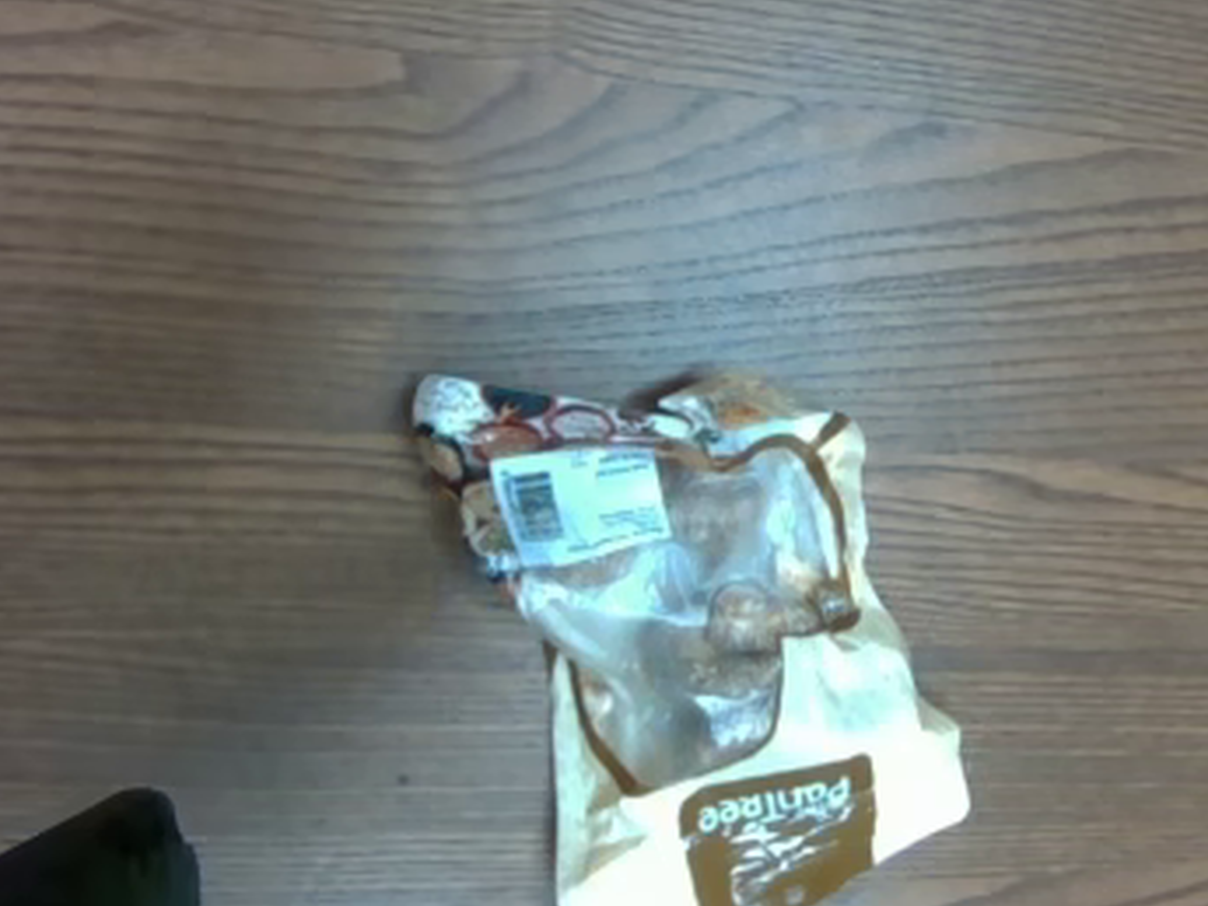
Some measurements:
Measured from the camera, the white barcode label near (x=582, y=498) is 349mm away.
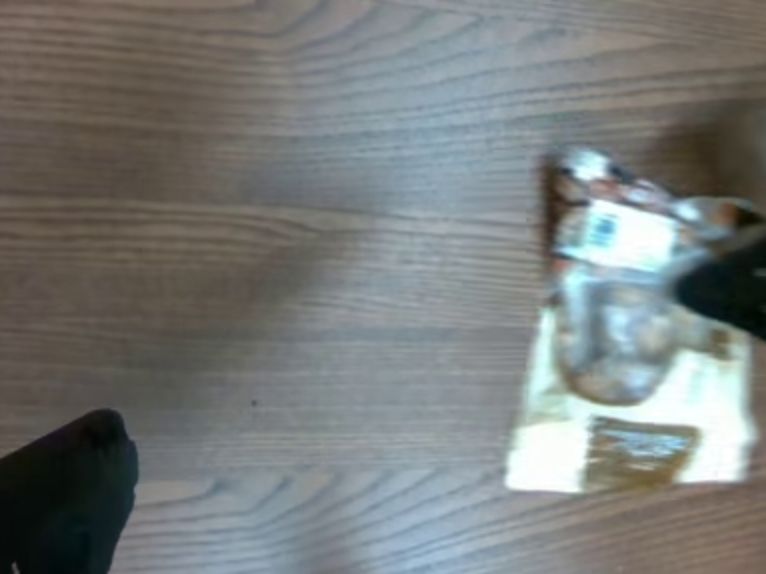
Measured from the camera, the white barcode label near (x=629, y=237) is 420mm away.
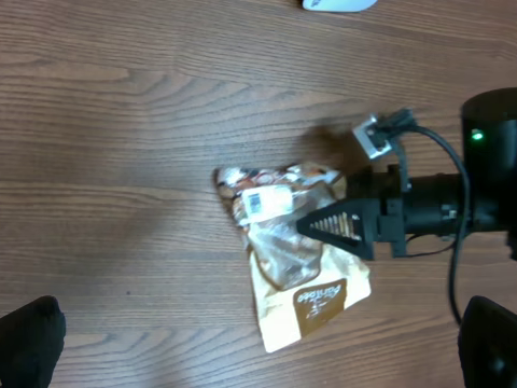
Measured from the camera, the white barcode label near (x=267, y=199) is 388mm away.
